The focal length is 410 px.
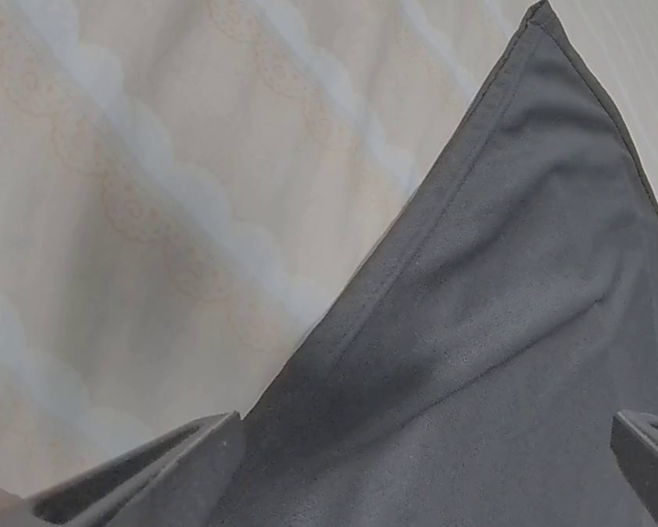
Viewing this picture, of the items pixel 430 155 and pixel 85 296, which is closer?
pixel 85 296

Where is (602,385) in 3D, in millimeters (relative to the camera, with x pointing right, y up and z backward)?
(195, -96, -250)

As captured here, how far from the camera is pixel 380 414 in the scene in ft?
0.54

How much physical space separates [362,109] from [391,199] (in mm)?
42

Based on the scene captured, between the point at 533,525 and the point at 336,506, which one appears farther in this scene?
the point at 533,525

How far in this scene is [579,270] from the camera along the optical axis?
238 millimetres

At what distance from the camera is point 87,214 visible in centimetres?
12.1

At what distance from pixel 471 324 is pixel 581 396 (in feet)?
0.41

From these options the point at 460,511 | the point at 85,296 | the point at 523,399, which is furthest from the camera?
the point at 523,399

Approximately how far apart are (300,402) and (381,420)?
0.122 feet

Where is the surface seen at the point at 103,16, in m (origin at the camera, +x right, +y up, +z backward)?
(-0.082, 0.081, -0.121)

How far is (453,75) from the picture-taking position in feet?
0.66

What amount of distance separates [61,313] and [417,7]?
21.1cm

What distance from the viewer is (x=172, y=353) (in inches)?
5.26

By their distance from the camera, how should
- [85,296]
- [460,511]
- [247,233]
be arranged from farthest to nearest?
1. [460,511]
2. [247,233]
3. [85,296]

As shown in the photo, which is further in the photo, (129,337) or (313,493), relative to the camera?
(313,493)

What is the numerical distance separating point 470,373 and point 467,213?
0.260ft

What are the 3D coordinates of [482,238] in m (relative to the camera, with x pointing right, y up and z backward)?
(0.078, 0.012, -0.196)

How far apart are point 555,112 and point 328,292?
0.21 meters

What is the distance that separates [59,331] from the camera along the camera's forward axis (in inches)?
4.63

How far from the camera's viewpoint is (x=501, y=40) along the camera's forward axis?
22.4 centimetres

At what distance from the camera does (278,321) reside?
0.495 feet

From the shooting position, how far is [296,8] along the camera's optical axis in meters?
0.16
